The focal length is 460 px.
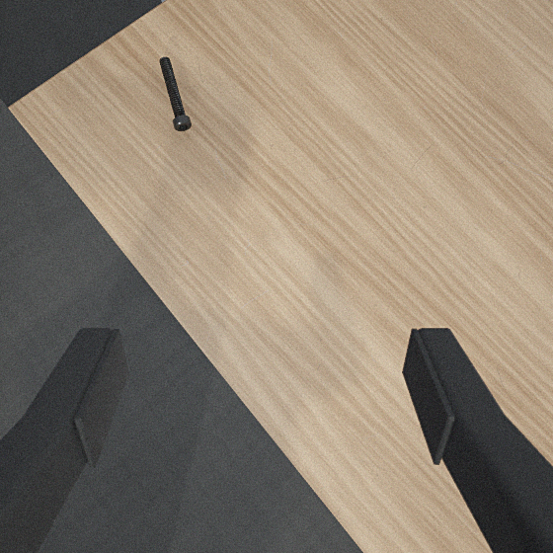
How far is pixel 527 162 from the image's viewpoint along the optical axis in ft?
0.744

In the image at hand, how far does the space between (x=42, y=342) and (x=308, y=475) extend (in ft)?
0.378

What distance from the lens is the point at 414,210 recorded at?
213mm

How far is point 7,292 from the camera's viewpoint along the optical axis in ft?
0.590

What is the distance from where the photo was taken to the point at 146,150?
201mm

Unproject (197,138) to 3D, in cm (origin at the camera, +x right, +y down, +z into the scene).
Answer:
(-3.5, -6.1, 20.5)

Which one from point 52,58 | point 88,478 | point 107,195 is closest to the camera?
point 88,478

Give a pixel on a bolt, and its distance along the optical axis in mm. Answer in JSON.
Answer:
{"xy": [174, 96], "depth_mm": 201}

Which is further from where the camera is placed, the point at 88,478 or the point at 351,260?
the point at 351,260

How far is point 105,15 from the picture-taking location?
2.085ft

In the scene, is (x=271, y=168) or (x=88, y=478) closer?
(x=88, y=478)

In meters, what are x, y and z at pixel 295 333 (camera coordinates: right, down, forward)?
(0.008, 0.024, 0.193)

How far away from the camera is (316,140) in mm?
213

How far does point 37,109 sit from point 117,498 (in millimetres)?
161

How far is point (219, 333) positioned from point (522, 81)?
0.199m

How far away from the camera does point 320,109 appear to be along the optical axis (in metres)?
0.217

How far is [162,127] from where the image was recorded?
20.4cm

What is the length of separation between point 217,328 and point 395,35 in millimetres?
170
